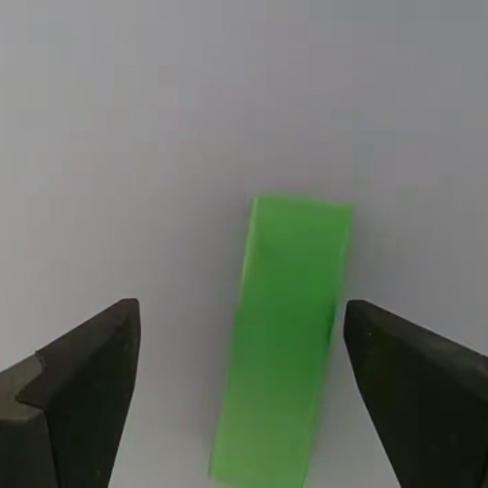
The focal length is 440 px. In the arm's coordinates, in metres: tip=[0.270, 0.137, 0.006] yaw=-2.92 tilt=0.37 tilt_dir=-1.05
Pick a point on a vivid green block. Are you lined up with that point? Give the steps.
Vivid green block: at (282, 332)
Going straight down, the gripper lands at: (244, 324)
Gap right in the image ≈ 0.009 m
Gap up in the image ≈ -0.002 m
Image right, in the arm's axes = (cos(yaw), sin(yaw)) = (cos(-2.92), sin(-2.92)) = (-0.976, -0.220)
Image up, in the arm's axes = (-sin(yaw), cos(yaw)) = (0.220, -0.976)
Move = gap right × image right + gap up × image up = 0.009 × (-0.976, -0.220) + (-0.002) × (0.220, -0.976) = (-0.009, 0.000) m
New position = tip + move = (0.270, 0.137) + (-0.009, 0.000) = (0.261, 0.137) m
Distance to move = √((-0.009)² + 0.000²) = 0.009 m
Lined up (within 0.02 m)? 0.009 < 0.02, so yes
